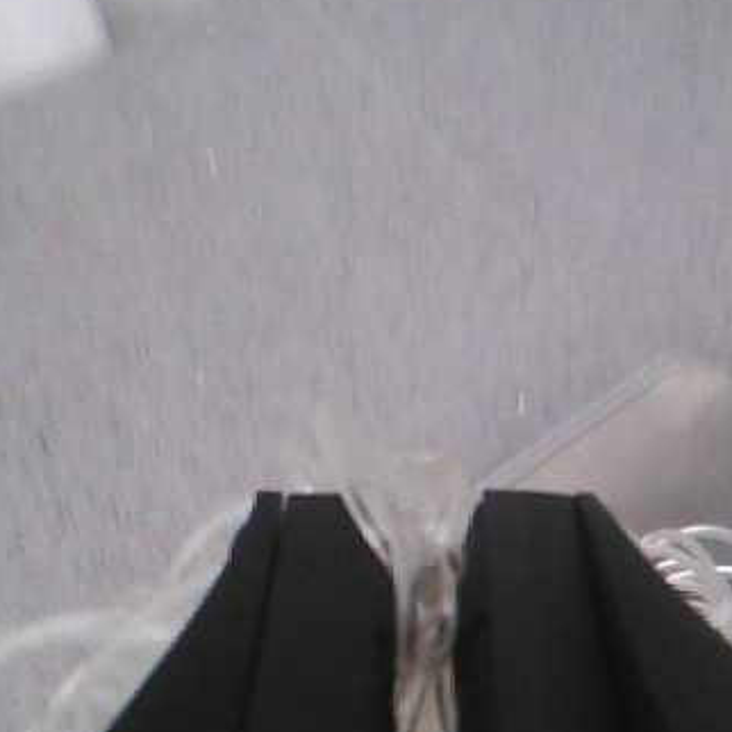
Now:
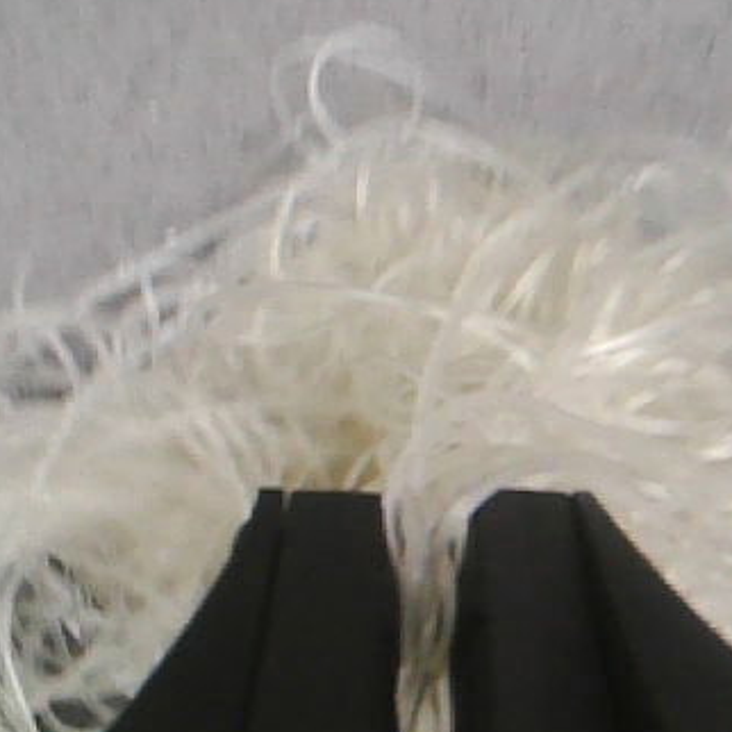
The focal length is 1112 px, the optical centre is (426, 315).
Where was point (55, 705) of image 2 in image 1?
hidden
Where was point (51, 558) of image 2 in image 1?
hidden
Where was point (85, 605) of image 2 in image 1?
hidden
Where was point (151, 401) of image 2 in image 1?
hidden
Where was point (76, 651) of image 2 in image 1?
hidden
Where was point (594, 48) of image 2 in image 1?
out of view
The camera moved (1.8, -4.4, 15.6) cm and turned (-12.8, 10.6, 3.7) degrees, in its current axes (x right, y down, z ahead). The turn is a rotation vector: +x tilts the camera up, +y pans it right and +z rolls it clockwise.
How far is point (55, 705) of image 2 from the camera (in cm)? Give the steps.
Same point in image 1: hidden, so can't triangulate
Estimated depth ≈ 22.0 cm
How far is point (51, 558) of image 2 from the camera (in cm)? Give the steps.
Same point in image 1: hidden, so can't triangulate
Estimated depth ≈ 23.2 cm
